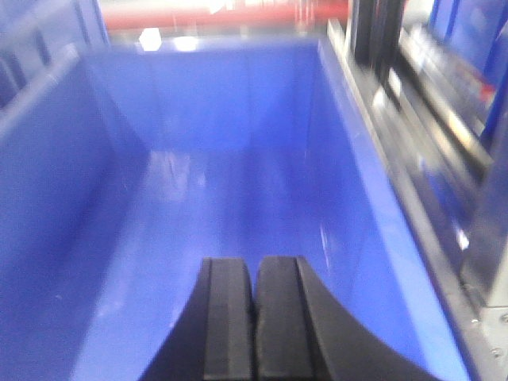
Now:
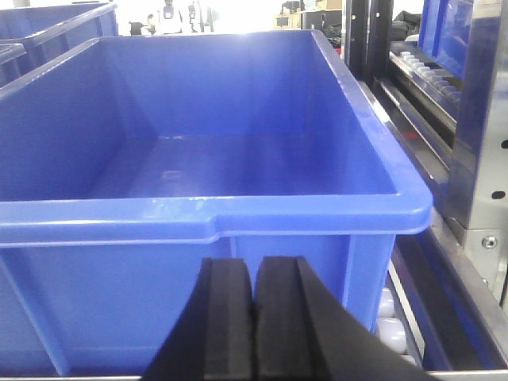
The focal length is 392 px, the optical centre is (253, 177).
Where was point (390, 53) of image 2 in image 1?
[401, 34]
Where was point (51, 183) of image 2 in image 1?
[38, 244]
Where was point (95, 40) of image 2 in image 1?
[74, 56]
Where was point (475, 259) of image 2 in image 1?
[492, 333]
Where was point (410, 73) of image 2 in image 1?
[423, 60]
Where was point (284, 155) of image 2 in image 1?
[287, 178]
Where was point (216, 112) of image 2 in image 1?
[212, 125]
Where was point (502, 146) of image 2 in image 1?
out of view
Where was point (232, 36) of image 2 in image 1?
[228, 46]
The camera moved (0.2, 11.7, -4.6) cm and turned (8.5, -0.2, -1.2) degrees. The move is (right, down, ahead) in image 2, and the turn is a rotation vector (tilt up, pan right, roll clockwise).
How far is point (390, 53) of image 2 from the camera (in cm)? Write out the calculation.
In image 1: (401, 34)
Lens distortion: small
Without the rotation = (401, 34) rotated by (-8.5, 0.2, 1.2) degrees = (399, 100)
Parallax in y = 100 − 53 = 47 px
Pixels from centre = 100 − 177 = -77 px
Depth = (focal length × move down − pixels from centre × move ahead) ÷ parallax = (392 × 11.7 − (-77) × (-4.6)) ÷ 47 = (4586.4 − 354.2) ÷ 47 = 4232.2 ÷ 47 = 90.0 cm
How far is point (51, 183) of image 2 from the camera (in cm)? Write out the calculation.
In image 1: (38, 244)
Lens distortion: small
Without the rotation = (38, 244) rotated by (-8.5, 0.2, 1.2) degrees = (30, 301)
Parallax in y = 301 − 183 = 118 px
Pixels from centre = 301 − 177 = 124 px
Depth = (focal length × move down − pixels from centre × move ahead) ÷ parallax = (392 × 11.7 − 124 × (-4.6)) ÷ 118 = (4586.4 − (-570.4)) ÷ 118 = 5156.8 ÷ 118 = 43.7 cm
